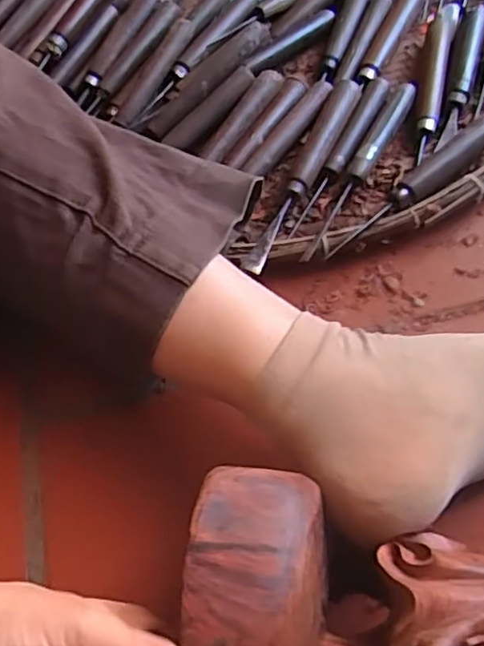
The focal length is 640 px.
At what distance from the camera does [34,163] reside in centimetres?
36.1

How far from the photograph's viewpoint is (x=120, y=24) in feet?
1.805

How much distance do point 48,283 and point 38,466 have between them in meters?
0.128

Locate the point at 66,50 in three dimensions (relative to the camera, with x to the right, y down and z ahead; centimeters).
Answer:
(-14.7, -22.8, 52.6)

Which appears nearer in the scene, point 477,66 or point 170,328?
point 170,328

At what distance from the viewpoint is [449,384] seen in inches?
12.37

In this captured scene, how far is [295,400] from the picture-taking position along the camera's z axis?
0.309m

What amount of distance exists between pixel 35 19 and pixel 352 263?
0.355 meters

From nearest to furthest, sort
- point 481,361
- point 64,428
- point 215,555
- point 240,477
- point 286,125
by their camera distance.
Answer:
point 215,555 → point 240,477 → point 481,361 → point 64,428 → point 286,125

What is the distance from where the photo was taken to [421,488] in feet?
0.921

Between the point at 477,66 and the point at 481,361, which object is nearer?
the point at 481,361

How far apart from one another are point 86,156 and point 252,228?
0.137m

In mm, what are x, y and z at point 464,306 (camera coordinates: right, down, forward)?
(150, -11, 428)

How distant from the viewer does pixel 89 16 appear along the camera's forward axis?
1.767 ft

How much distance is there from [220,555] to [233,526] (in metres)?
0.013

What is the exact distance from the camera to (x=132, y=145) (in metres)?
0.444

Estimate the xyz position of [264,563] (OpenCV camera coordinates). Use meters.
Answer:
(0.009, 0.091, 0.245)

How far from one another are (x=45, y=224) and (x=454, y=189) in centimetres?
27.6

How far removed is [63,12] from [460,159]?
1.168ft

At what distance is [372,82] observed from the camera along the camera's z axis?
0.504 m

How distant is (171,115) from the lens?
487mm

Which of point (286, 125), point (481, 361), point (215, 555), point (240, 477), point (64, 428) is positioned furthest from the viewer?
point (286, 125)

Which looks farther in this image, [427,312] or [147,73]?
[147,73]
